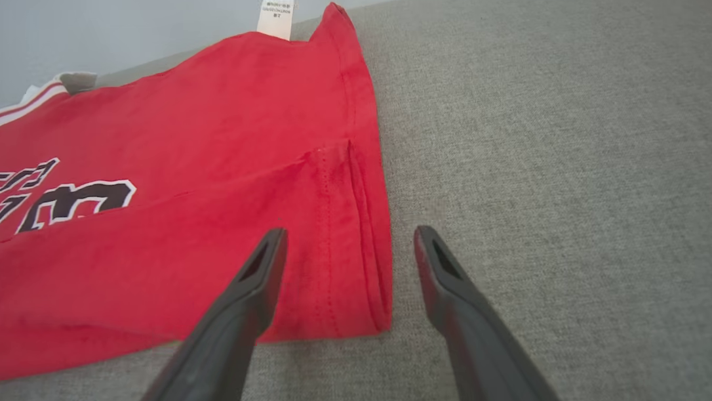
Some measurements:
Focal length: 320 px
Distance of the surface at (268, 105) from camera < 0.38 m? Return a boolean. true
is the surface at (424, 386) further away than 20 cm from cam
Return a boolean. false
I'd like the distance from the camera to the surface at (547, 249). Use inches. It's about 4.6 in away.
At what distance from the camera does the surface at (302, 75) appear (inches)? About 8.9 in.
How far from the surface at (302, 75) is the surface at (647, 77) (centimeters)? Around 19.9 cm.
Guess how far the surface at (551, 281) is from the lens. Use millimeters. Roughly 110 mm from the viewpoint.
